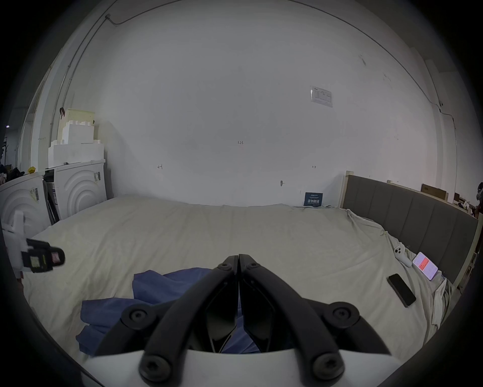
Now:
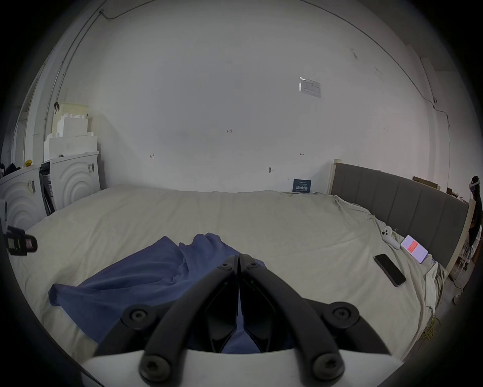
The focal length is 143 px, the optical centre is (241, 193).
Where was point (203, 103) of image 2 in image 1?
[212, 113]
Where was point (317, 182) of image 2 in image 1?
[329, 195]
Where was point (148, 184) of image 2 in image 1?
[155, 194]
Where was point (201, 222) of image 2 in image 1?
[212, 242]
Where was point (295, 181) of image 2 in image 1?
[307, 194]
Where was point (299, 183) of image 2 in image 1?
[311, 196]
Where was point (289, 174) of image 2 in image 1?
[300, 187]
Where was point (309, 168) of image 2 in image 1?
[320, 181]
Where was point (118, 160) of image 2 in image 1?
[125, 169]
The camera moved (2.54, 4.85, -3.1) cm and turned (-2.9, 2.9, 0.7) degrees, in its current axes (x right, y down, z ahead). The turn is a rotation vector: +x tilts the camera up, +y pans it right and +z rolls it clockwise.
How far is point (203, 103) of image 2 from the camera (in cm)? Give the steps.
Same point in image 1: (212, 113)
Lens distortion: too large to triangulate
Depth ~ 92.5 cm
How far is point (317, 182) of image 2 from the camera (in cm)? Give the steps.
Same point in image 1: (329, 195)
Lens distortion: too large to triangulate
Depth ~ 117.9 cm
